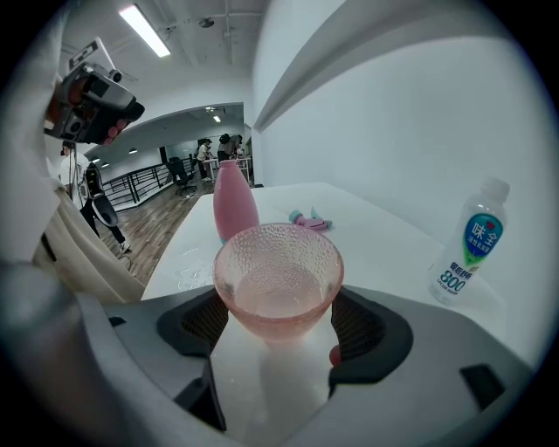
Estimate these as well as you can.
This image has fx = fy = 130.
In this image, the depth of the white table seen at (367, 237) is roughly 10.0 inches.
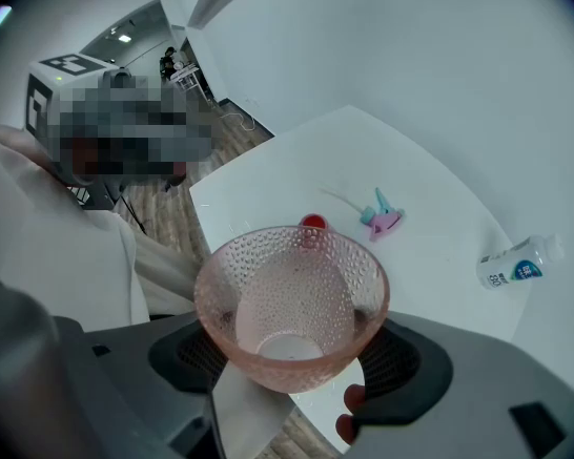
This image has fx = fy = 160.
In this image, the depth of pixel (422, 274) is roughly 9.0 inches.
